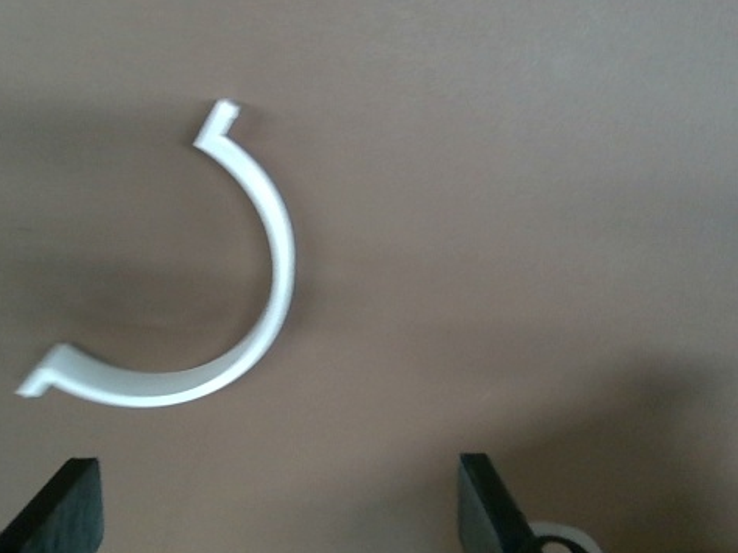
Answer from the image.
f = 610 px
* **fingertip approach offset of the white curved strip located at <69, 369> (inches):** 6.4
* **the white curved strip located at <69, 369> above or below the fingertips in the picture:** above
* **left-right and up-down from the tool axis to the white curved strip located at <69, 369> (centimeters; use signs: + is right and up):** -12.8, -2.3
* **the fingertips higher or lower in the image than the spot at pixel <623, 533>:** higher
